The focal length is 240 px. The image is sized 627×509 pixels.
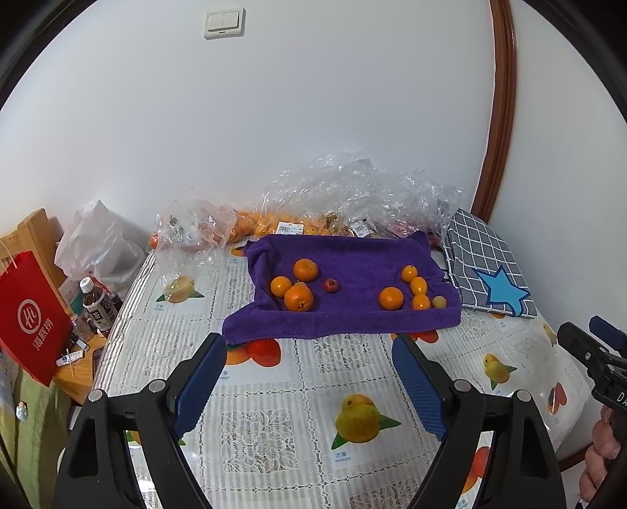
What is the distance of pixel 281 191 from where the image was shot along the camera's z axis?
1.739ft

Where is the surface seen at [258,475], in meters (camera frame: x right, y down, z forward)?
(-0.053, 0.207, 0.175)

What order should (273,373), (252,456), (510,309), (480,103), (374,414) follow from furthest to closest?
(480,103)
(510,309)
(273,373)
(374,414)
(252,456)

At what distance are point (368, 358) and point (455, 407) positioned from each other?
26.0cm

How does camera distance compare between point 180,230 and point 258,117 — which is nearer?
point 180,230

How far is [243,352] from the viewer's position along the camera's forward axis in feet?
0.983

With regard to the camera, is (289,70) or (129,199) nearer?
(289,70)

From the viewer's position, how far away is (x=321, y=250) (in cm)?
48.7

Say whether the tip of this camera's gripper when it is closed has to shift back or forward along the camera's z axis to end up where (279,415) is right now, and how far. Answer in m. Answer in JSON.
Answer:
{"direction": "forward", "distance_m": 0.106}

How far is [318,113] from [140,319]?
55.7cm

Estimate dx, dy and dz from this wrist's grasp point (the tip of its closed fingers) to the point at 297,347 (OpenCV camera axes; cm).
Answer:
(-1.6, 6.9, 18.7)

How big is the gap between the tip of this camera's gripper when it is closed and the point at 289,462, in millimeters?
174

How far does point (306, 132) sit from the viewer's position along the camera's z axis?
49.9 centimetres

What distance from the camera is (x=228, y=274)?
1.395 feet

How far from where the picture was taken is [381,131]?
0.517 m

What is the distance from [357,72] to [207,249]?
1.736 ft

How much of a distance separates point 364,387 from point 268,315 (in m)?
0.156

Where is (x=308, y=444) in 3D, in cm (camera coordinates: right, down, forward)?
(-0.1, 18.6, 21.0)

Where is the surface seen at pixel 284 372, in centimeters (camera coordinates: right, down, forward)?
(-3.2, 12.7, 28.3)

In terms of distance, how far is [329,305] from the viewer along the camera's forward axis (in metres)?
0.378

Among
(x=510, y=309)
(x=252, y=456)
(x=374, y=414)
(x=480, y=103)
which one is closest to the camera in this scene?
(x=252, y=456)

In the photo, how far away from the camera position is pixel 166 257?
14.61 inches

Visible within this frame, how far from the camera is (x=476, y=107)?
0.472m

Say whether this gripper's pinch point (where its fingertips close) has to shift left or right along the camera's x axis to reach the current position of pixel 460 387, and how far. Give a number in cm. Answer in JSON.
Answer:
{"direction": "right", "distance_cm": 5.4}

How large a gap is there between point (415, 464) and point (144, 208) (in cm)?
76.7

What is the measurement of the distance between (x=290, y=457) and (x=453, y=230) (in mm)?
555

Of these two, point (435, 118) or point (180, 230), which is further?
point (435, 118)
